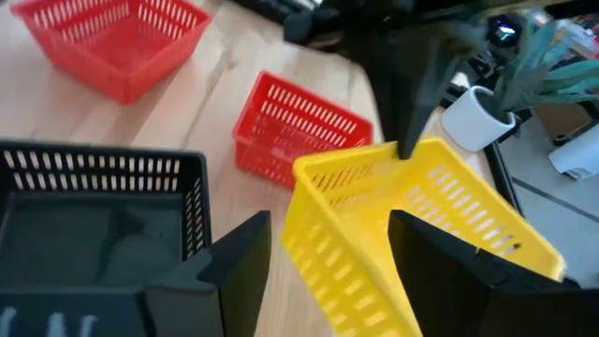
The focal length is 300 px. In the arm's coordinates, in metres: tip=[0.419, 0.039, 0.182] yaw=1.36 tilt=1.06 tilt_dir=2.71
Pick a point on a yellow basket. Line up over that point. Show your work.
Yellow basket: pixel (357, 183)
Where the gripper would land: (231, 323)
Offset right in the picture ~ 0.042 m
Offset up in the picture ~ 0.056 m
Picture right, in the arm's axes = (cos(yaw), sin(yaw)) = (cos(1.36), sin(1.36)) = (0.209, 0.978)
Picture up, in the arm's axes = (-sin(yaw), cos(yaw)) = (-0.978, 0.209)
Move = offset right * picture right + offset up * picture up = 0.042 * (0.209, 0.978) + 0.056 * (-0.978, 0.209) = (-0.046, 0.053) m
Target = tip + move = (0.419, 0.039) + (-0.046, 0.053) = (0.373, 0.092) m
Distance to move = sqrt((-0.046)**2 + 0.053**2) = 0.070 m
Already lined up (within 0.02 m)? 0.070 >= 0.02, so no
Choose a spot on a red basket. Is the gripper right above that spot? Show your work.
Red basket: pixel (292, 125)
Where the gripper would land: (231, 323)
Offset right in the picture ~ 0.043 m
Offset up in the picture ~ 0.230 m
Picture right, in the arm's axes = (cos(yaw), sin(yaw)) = (cos(1.36), sin(1.36)) = (0.209, 0.978)
Picture up, in the arm's axes = (-sin(yaw), cos(yaw)) = (-0.978, 0.209)
Move = offset right * picture right + offset up * picture up = 0.043 * (0.209, 0.978) + 0.230 * (-0.978, 0.209) = (-0.216, 0.090) m
Target = tip + move = (0.419, 0.039) + (-0.216, 0.090) = (0.203, 0.129) m
Distance to move = sqrt((-0.216)**2 + 0.090**2) = 0.234 m
Lined up (within 0.02 m)? 0.234 >= 0.02, so no
